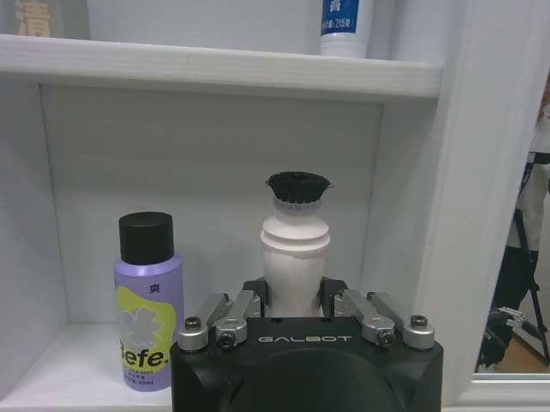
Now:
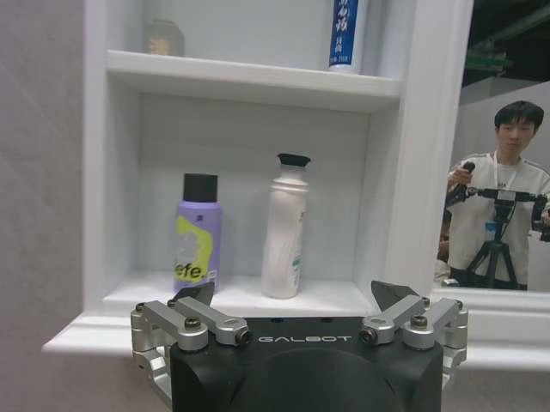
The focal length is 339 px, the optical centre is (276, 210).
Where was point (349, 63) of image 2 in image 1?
[353, 29]
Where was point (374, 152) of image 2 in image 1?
[389, 167]
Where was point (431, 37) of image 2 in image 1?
out of view
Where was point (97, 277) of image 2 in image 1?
out of view
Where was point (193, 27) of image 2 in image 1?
out of view
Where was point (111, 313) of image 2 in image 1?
out of view
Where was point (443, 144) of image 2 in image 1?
[510, 179]
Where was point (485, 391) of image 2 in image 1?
out of view
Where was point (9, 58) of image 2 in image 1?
out of view
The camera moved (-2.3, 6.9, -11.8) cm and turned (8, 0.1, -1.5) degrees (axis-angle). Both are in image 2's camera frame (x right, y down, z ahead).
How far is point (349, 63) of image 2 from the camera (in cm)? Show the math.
Match in image 1: (353, 29)
Lens distortion: small
Without the rotation = (353, 29) rotated by (-8, -0.1, 1.5) degrees = (352, 88)
Parallax in y = 88 - 63 = 25 px
Pixels from centre = 88 - 210 = -122 px
Depth = (focal length * move down - pixels from centre * move ahead) / parallax = (339 * 6.9 - (-122) * (-11.8)) / 25 = (2339.1 - 1439.6) / 25 = 899.5 / 25 = 36.0 cm
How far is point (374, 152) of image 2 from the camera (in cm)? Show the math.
Match in image 1: (389, 167)
Lens distortion: small
Without the rotation = (389, 167) rotated by (-8, -0.1, 1.5) degrees = (388, 218)
Parallax in y = 218 - 152 = 66 px
Pixels from centre = 218 - 210 = 8 px
Depth = (focal length * move down - pixels from centre * move ahead) / parallax = (339 * 6.9 - 8 * (-11.8)) / 66 = (2339.1 - (-94.4)) / 66 = 2433.5 / 66 = 36.9 cm
